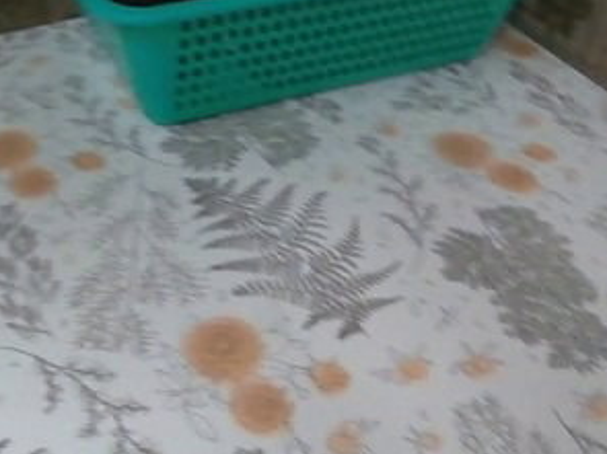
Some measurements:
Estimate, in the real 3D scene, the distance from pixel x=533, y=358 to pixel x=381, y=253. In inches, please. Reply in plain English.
Best guess: 4.1 inches.

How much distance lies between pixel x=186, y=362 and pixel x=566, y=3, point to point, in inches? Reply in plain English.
It's about 19.0 inches.

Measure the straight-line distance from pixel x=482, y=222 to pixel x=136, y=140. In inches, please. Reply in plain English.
Roughly 9.1 inches in a straight line.

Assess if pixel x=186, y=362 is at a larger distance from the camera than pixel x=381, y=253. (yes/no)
no

